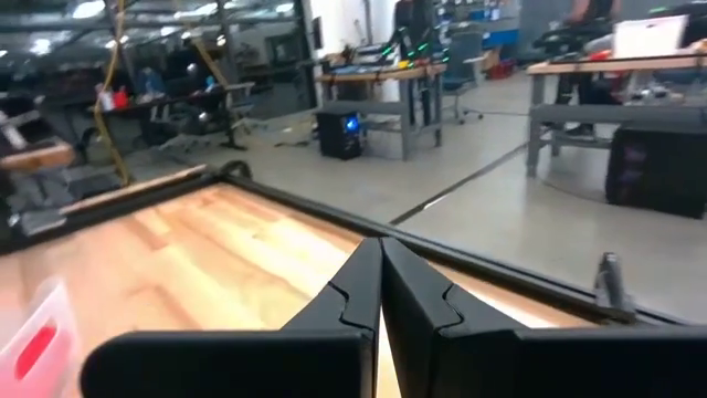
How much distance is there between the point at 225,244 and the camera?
1.696 ft

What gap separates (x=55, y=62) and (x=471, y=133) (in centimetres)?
437.2

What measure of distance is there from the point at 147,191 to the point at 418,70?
2958 millimetres

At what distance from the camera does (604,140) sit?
2.571m

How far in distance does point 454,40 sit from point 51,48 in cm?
410.6

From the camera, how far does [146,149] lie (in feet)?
14.219

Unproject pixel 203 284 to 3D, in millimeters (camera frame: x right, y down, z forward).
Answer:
(-175, 104, 429)

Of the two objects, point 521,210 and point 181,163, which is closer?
point 521,210

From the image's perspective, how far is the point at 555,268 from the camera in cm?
176.0

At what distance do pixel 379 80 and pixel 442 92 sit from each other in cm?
78.2

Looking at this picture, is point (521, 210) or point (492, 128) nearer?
point (521, 210)

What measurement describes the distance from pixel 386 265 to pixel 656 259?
2239mm

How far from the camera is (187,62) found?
4.294m

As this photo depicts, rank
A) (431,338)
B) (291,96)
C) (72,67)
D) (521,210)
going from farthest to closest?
(291,96)
(72,67)
(521,210)
(431,338)

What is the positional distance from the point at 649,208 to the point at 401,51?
2.371 metres

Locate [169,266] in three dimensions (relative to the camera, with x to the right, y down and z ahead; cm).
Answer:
(-24.0, 9.3, 47.7)

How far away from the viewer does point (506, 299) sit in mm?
347

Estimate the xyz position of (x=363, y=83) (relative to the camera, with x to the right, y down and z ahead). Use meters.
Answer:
(0.132, -1.110, 3.531)

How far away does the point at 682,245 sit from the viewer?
1.812 meters

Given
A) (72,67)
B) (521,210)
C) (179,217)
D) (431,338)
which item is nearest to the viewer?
(431,338)

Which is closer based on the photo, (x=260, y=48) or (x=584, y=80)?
(x=584, y=80)

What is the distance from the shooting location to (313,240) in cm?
50.4

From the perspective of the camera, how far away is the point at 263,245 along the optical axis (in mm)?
505
